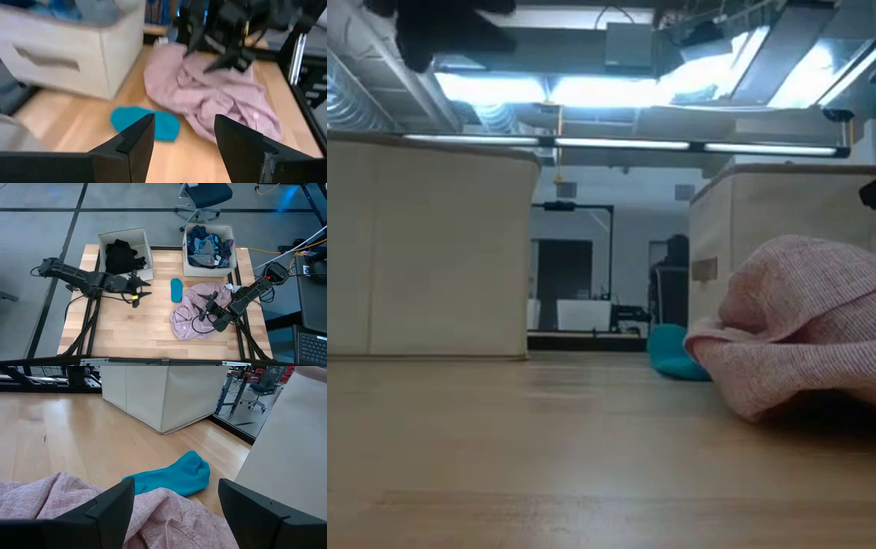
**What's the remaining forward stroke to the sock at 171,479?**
The along-axis distance from the fingertips to the sock at 171,479 works out to 165 mm.

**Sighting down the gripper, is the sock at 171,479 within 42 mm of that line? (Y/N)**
N.

